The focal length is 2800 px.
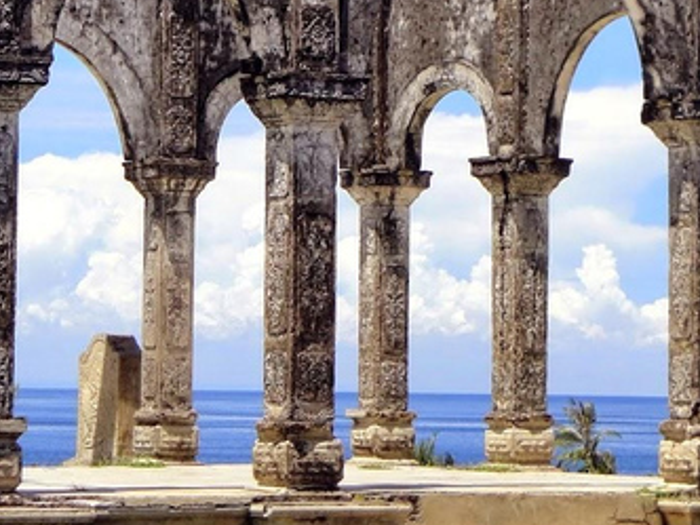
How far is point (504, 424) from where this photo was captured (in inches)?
819

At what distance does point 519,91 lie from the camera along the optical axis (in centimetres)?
2071

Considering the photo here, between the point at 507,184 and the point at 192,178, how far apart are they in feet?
7.88

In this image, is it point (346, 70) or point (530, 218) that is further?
point (530, 218)

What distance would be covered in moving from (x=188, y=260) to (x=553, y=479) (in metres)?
3.84

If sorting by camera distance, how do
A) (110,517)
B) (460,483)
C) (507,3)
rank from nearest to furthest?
1. (110,517)
2. (460,483)
3. (507,3)

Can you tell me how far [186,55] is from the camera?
2110 centimetres

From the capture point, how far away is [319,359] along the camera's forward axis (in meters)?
15.6

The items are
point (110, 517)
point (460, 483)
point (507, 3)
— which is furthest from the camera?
point (507, 3)

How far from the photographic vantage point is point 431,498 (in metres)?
15.9

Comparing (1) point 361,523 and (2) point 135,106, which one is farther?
(2) point 135,106

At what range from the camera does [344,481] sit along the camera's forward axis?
1755 cm

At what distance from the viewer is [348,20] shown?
15.8 metres

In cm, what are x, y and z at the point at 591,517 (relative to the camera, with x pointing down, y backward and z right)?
(150, -1651, 142)

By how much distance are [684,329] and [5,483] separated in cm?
470

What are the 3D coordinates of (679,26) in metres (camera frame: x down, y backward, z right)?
(-1.44, -17.13, 2.01)

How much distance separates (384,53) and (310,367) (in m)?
5.95

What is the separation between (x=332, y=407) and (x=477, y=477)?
11.8 feet

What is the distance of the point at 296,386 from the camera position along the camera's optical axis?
15.6 meters

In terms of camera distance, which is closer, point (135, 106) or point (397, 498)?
point (397, 498)

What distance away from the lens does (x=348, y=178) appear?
70.5ft

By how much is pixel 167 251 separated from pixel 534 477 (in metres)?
3.58

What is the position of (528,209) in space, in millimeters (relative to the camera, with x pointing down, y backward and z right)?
(-390, -20714, 1315)
